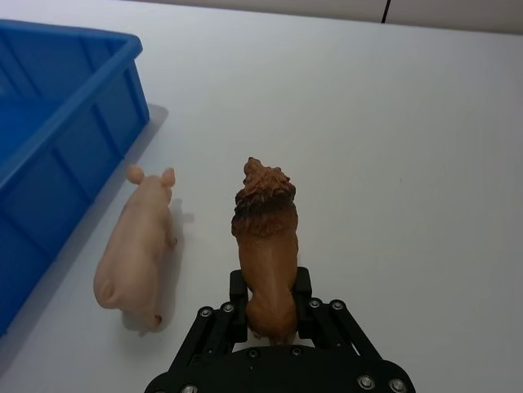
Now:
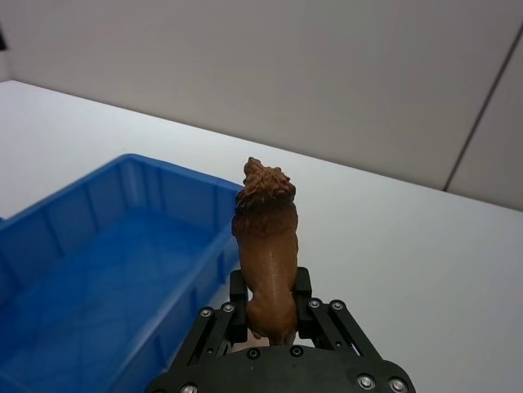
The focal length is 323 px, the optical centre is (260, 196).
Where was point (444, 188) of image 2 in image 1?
[382, 20]
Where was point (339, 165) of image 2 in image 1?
[260, 14]
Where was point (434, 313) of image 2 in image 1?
[369, 146]
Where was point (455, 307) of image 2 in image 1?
[392, 136]
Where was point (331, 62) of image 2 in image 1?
out of view
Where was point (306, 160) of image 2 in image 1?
[219, 15]
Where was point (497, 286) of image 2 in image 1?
[435, 107]
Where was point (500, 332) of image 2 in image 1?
[437, 150]
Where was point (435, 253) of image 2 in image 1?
[370, 87]
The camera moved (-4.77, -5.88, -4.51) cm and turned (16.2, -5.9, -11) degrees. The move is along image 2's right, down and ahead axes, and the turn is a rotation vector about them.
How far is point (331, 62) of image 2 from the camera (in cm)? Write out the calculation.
Same point in image 1: out of view, so can't triangulate
Estimated depth ≈ 46.8 cm
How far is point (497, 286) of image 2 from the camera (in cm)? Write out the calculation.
Same point in image 1: (435, 107)
Lens distortion: small
With the camera's turn undone = (435, 107) rotated by (-16.2, 5.9, 11) degrees = (482, 237)
Shift in y = 237 - 286 = -49 px
Pixels from centre = 237 - 196 = 41 px
Depth = (focal length · move down - pixels from centre · move ahead) / shift = (323 · (-5.88) - 41 · (-4.51)) / (-49) = (-1899.24 - (-184.91)) / (-49) = -1714.33 / (-49) = 35.0 cm
